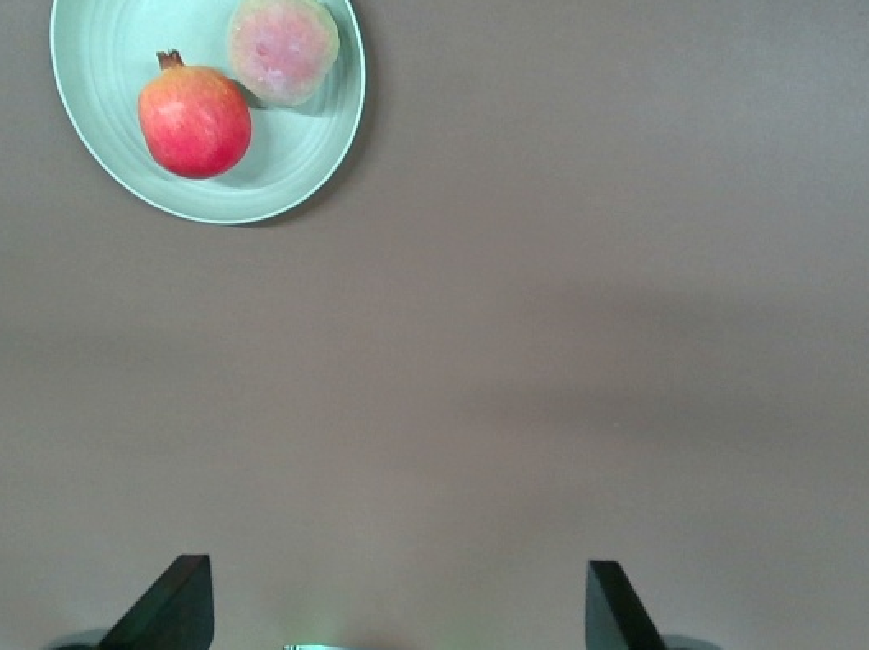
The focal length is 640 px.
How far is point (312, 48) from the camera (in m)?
0.422
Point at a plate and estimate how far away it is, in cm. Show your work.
Location: (132, 2)
Edge pixels: (56, 83), (365, 83)
Size in the image = 365 - 56 = 309 px
Actual size ≈ 22.8 cm
Distance = focal length × actual size / size in the image = 640 × 22.8 / 309 = 47.2 cm
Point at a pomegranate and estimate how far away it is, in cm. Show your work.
Location: (193, 112)
Edge pixels: (171, 170), (216, 72)
Size in the image = √((216 - 171)² + (170 - 72)²) = 108 px
Actual size ≈ 6.8 cm
Distance = focal length × actual size / size in the image = 640 × 6.8 / 108 = 40.3 cm
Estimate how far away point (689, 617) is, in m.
0.659
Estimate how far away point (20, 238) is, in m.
0.525
